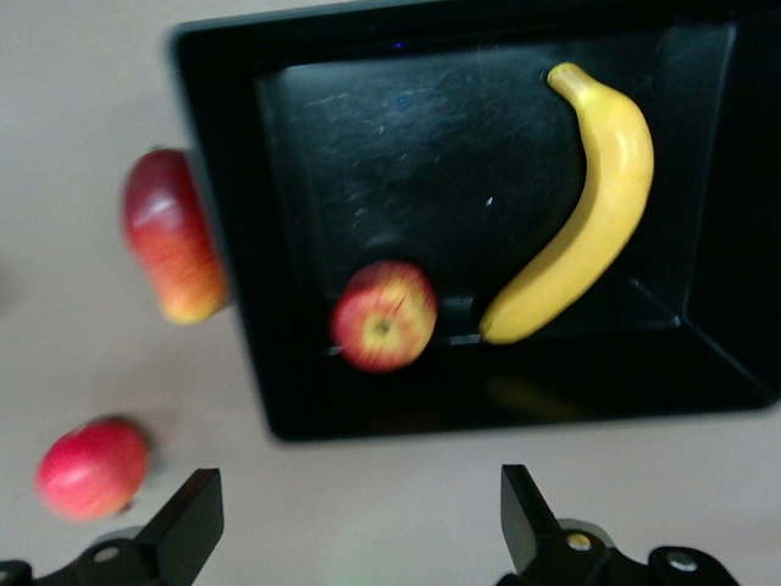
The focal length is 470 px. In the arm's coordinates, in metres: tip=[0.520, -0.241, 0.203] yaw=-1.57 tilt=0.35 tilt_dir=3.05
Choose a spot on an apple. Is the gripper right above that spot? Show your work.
Apple: pixel (383, 318)
Spot straight below the gripper: (384, 296)
Error right in the picture ≈ -0.001 m
Error up in the picture ≈ -0.014 m
Picture right, in the arm's axes = (cos(yaw), sin(yaw)) = (cos(-1.57), sin(-1.57)) = (0.001, -1.000)
Picture up, in the arm's axes = (-sin(yaw), cos(yaw)) = (1.000, 0.001)
Move = error right × picture right + error up × picture up = -0.001 × (0.001, -1.000) + (-0.014) × (1.000, 0.001) = (-0.014, 0.001) m
New position = tip + move = (0.520, -0.241) + (-0.014, 0.001) = (0.506, -0.240) m
Distance to move = √((-0.014)² + 0.001²) = 0.014 m
Lined up (within 0.02 m)? 0.014 < 0.02, so yes
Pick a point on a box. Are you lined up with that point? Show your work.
Box: pixel (364, 133)
Spot straight below the gripper: (384, 296)
Error right in the picture ≈ -0.015 m
Error up in the picture ≈ 0.092 m
Picture right, in the arm's axes = (cos(yaw), sin(yaw)) = (cos(-1.57), sin(-1.57)) = (0.001, -1.000)
Picture up, in the arm's axes = (-sin(yaw), cos(yaw)) = (1.000, 0.001)
Move = error right × picture right + error up × picture up = -0.015 × (0.001, -1.000) + 0.092 × (1.000, 0.001) = (0.092, 0.015) m
New position = tip + move = (0.520, -0.241) + (0.092, 0.015) = (0.612, -0.226) m
Distance to move = √(0.092² + 0.015²) = 0.093 m
Lined up (within 0.02 m)? 0.093 ≥ 0.02, so no
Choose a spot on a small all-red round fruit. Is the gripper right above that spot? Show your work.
Small all-red round fruit: pixel (90, 475)
Spot straight below the gripper: (384, 296)
Error right in the picture ≈ -0.240 m
Error up in the picture ≈ -0.158 m
Picture right, in the arm's axes = (cos(yaw), sin(yaw)) = (cos(-1.57), sin(-1.57)) = (0.001, -1.000)
Picture up, in the arm's axes = (-sin(yaw), cos(yaw)) = (1.000, 0.001)
Move = error right × picture right + error up × picture up = -0.240 × (0.001, -1.000) + (-0.158) × (1.000, 0.001) = (-0.158, 0.240) m
New position = tip + move = (0.520, -0.241) + (-0.158, 0.240) = (0.362, -0.001) m
Distance to move = √((-0.158)² + 0.240²) = 0.287 m
Lined up (within 0.02 m)? 0.287 ≥ 0.02, so no
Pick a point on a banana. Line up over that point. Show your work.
Banana: pixel (592, 237)
Spot straight below the gripper: (384, 296)
Error right in the picture ≈ 0.133 m
Error up in the picture ≈ 0.031 m
Picture right, in the arm's axes = (cos(yaw), sin(yaw)) = (cos(-1.57), sin(-1.57)) = (0.001, -1.000)
Picture up, in the arm's axes = (-sin(yaw), cos(yaw)) = (1.000, 0.001)
Move = error right × picture right + error up × picture up = 0.133 × (0.001, -1.000) + 0.031 × (1.000, 0.001) = (0.031, -0.133) m
New position = tip + move = (0.520, -0.241) + (0.031, -0.133) = (0.551, -0.374) m
Distance to move = √(0.031² + (-0.133)²) = 0.137 m
Lined up before moving (within 0.02 m)? 0.137 ≥ 0.02, so no
